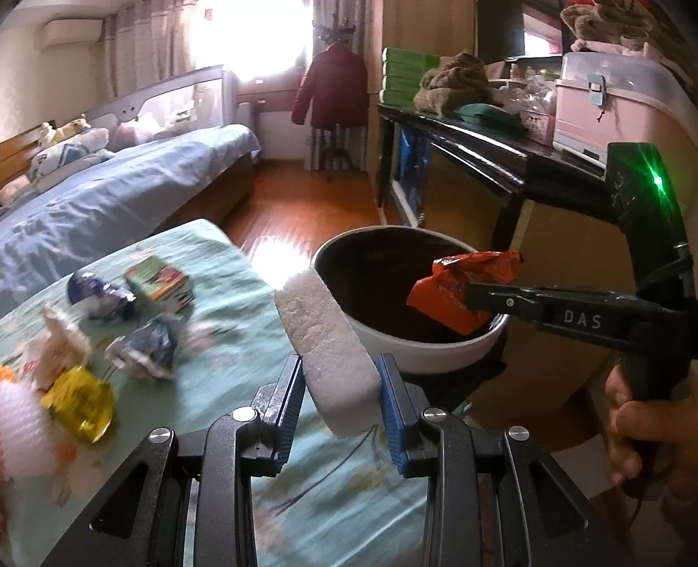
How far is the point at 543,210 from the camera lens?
0.931ft

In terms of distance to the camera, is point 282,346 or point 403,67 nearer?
point 282,346

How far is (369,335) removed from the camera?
202 mm

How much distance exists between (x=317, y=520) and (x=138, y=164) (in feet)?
3.41

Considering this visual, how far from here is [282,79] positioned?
2.01 meters

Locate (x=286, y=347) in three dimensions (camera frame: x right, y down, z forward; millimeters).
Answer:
(-52, 53, 229)

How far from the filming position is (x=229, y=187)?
55.38 inches

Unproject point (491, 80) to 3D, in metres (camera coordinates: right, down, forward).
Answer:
(0.622, -0.873, 0.880)

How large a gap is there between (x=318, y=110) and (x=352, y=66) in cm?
43.2

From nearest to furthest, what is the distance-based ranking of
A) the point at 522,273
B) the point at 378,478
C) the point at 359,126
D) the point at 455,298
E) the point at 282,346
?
the point at 378,478 < the point at 455,298 < the point at 282,346 < the point at 522,273 < the point at 359,126

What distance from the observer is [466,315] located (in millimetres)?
183

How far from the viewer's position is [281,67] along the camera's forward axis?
1.94 meters

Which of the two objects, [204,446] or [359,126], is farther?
[359,126]

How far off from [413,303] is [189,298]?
221mm

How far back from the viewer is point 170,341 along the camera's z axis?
0.19 m

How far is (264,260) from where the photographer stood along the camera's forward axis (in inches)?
47.81

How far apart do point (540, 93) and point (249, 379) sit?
940 millimetres

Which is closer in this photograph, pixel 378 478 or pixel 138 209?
pixel 378 478

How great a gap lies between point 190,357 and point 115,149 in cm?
240.3

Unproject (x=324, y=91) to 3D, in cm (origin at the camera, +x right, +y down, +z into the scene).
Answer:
(-16.5, -137.2, 170.5)

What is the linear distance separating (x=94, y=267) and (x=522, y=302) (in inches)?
20.06

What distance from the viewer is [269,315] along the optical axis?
0.845 feet

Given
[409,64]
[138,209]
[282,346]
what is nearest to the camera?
[282,346]
